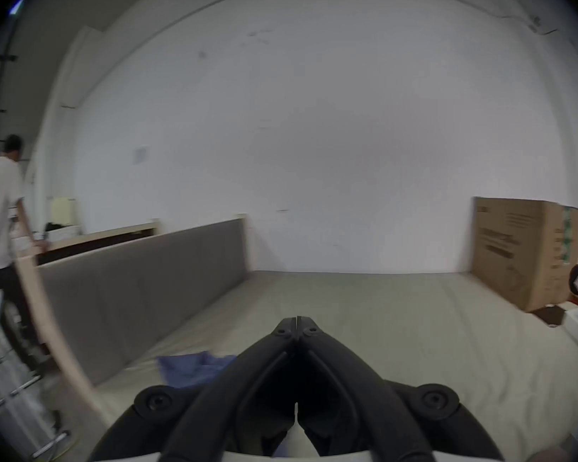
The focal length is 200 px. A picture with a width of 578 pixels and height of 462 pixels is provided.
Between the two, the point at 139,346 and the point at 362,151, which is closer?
the point at 139,346

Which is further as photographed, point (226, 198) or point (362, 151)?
point (226, 198)

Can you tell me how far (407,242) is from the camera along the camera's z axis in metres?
1.085

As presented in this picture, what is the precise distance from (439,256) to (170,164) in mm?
2061

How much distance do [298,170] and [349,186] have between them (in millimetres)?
319

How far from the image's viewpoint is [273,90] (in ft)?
3.707

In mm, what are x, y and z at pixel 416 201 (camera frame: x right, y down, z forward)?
(756, -182, 1036)

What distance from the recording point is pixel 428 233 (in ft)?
3.415

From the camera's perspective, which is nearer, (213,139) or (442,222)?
(442,222)

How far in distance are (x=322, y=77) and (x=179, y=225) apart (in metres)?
1.497

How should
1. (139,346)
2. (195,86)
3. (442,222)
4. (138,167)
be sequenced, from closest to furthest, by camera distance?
(139,346) < (442,222) < (195,86) < (138,167)

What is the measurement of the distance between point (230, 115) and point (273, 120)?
32.3 centimetres

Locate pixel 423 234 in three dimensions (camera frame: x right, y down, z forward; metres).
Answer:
(0.820, 0.019, 1.052)

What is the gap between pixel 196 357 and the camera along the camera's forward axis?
50.3cm

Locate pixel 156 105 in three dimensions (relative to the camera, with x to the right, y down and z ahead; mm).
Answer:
(-1217, -1156, 1360)

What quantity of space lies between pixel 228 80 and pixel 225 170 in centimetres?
72.0

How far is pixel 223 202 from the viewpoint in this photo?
1336mm

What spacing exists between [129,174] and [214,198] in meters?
1.132

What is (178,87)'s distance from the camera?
1286mm

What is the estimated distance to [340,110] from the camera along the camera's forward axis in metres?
1.060

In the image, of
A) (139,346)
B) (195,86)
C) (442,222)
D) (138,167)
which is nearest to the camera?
(139,346)

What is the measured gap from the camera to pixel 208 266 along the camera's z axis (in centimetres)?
88.3

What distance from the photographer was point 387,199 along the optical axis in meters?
1.082
